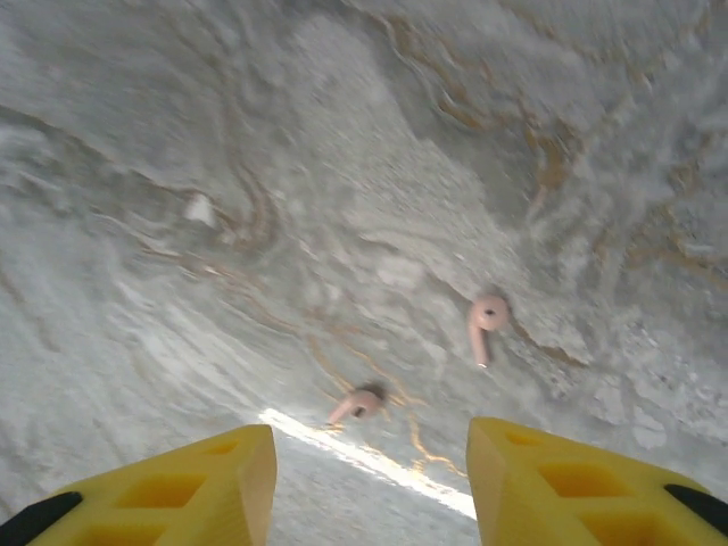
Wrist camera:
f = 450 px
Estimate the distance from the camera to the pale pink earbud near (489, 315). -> 0.197 m
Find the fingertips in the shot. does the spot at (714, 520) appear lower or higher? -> lower
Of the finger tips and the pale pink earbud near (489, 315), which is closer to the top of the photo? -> the pale pink earbud near (489, 315)
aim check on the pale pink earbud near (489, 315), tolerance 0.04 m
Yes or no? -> no
